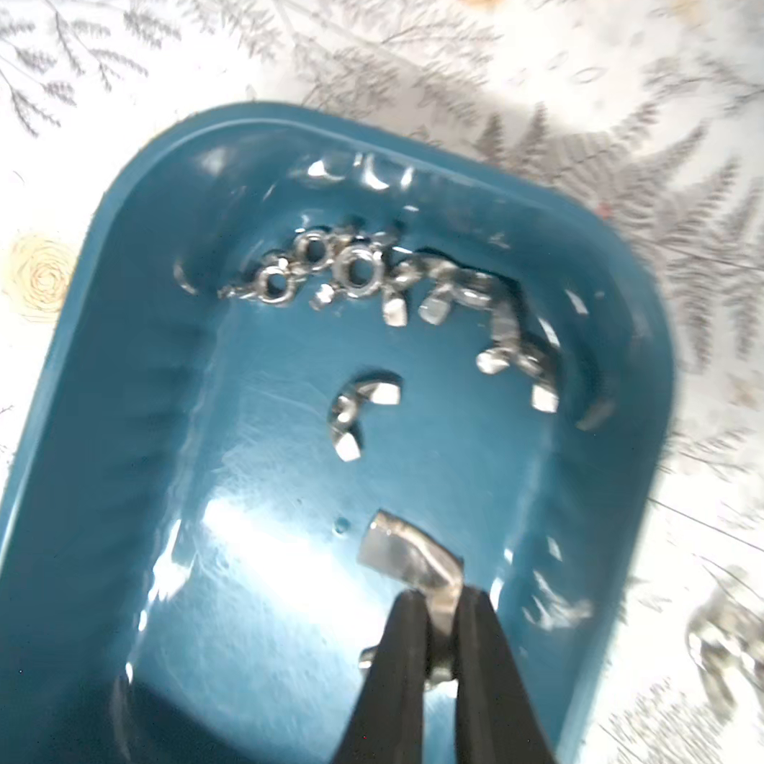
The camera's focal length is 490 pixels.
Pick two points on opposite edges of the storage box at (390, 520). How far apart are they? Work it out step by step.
True size: about 16.6 cm
Endpoints: (29, 416), (622, 587)
Apparent size = sqrt((622 - 29)^2 + (587 - 416)^2) = 617 px
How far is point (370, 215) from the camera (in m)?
0.182
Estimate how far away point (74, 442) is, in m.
0.144
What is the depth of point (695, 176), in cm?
19.5
